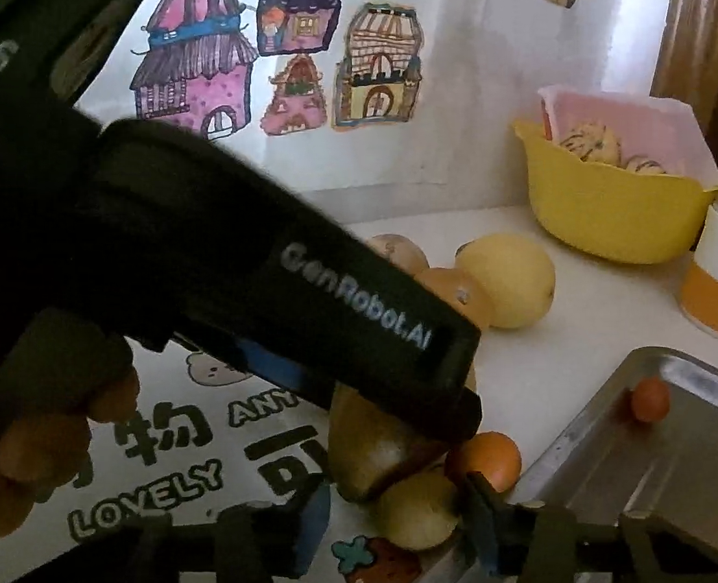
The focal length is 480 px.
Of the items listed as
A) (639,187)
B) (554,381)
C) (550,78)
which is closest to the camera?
(554,381)

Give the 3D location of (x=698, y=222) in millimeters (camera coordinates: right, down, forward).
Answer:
(284, -71, 338)

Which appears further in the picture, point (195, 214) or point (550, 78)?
point (550, 78)

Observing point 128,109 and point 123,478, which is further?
point 128,109

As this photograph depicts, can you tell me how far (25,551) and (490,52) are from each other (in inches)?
18.55

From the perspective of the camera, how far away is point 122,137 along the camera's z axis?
6.8 centimetres

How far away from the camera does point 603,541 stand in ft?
0.25

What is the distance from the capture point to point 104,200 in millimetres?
67

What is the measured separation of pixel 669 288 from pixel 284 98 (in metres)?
0.35

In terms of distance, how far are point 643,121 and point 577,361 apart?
26.3cm

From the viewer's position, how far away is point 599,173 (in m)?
0.33

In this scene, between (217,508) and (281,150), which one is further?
(281,150)

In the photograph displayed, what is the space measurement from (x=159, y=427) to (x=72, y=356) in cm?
11.0

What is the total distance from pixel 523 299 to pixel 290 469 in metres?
0.15

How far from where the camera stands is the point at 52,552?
5.00 inches

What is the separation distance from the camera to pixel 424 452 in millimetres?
149

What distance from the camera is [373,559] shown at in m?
0.14

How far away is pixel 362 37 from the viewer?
0.32 metres

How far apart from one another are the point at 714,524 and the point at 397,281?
0.640 feet

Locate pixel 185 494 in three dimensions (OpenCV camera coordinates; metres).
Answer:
(-0.066, 0.072, 0.160)

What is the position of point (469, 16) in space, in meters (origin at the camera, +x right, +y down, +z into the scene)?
(0.088, -0.240, 0.362)

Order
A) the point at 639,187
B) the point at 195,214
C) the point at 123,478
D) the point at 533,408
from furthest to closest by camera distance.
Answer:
the point at 639,187
the point at 533,408
the point at 123,478
the point at 195,214

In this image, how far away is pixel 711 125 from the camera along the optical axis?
401 millimetres
